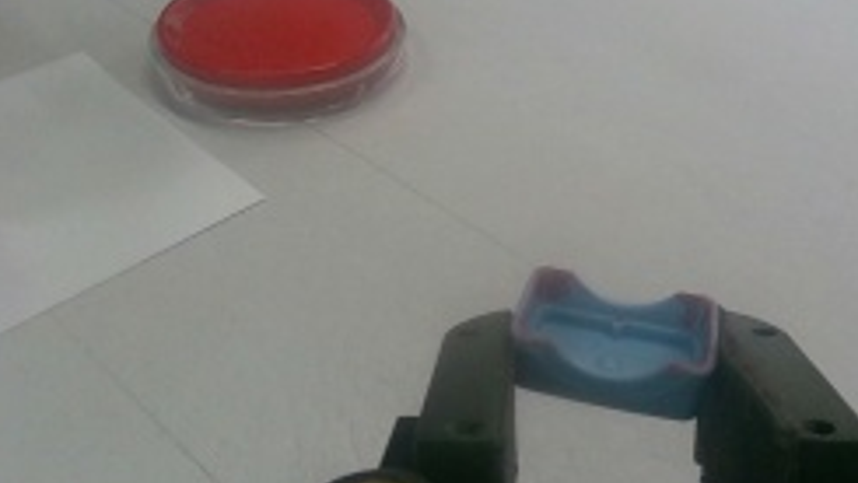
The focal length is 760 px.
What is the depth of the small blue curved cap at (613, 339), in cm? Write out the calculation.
Physical span ≈ 1.1 cm
Edges: (602, 402), (620, 306)
Apparent span = √((620 − 602)² + (402 − 306)²) = 98 px
Depth = focal length × physical span / apparent span = 760 × 1.1 / 98 = 8.5 cm
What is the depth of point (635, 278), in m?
0.199
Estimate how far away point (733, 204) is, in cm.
22.2
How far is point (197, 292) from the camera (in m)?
0.185
